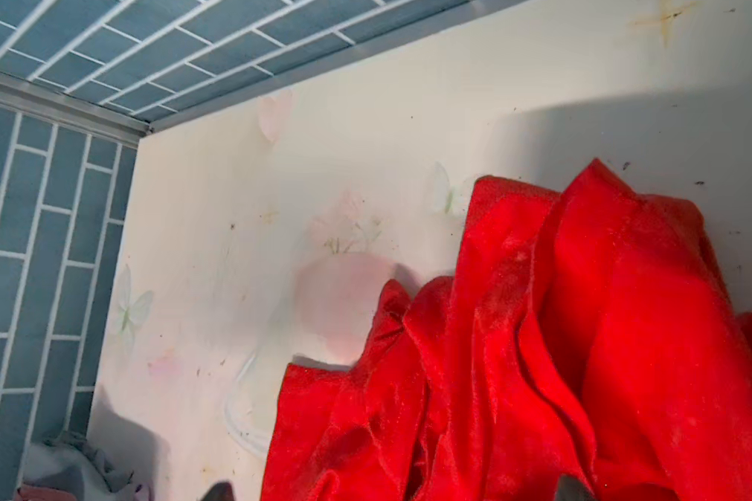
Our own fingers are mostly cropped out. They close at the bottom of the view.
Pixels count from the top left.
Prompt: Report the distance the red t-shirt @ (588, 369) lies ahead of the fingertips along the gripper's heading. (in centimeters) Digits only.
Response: 7.5

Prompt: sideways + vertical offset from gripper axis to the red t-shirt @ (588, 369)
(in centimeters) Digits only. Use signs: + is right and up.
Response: +7.4, -4.0

